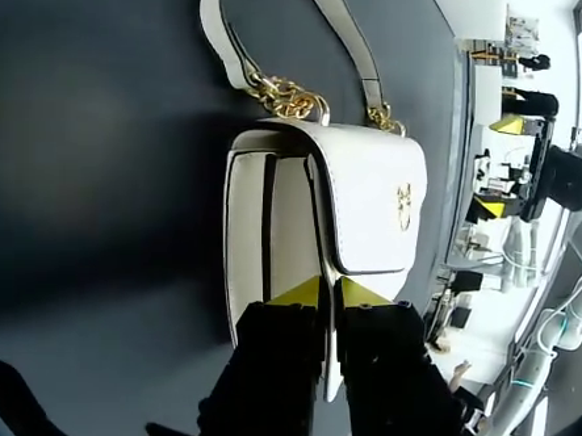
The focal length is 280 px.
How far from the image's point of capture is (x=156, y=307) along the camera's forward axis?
0.13 m

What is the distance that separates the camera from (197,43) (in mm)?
109

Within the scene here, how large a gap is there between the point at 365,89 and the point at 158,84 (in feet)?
0.63

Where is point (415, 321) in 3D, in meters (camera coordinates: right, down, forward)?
(0.039, 0.035, 0.081)

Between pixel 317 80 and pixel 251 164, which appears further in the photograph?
pixel 317 80

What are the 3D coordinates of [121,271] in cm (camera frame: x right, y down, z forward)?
(-7.9, 2.7, 11.0)

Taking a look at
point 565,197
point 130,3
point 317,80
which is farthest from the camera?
point 565,197

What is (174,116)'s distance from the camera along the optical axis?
113 millimetres

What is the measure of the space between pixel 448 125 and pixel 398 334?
0.67 metres

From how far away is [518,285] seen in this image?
1.16m

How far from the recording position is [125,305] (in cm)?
11.4

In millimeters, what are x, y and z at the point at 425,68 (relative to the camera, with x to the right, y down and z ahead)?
(214, -240, 366)

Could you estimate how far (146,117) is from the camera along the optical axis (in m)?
0.10

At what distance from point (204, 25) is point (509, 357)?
6.64m

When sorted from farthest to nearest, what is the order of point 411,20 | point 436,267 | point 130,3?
point 436,267, point 411,20, point 130,3

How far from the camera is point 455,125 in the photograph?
2.185 ft

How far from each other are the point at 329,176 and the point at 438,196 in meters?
0.61

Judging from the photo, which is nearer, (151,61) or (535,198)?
(151,61)

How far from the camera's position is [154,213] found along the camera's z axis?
0.391 feet

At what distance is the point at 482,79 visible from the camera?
3.461ft

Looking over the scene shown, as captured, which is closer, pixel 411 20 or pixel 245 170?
pixel 245 170

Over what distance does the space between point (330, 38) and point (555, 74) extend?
519.3 centimetres

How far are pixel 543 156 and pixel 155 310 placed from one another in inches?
16.02
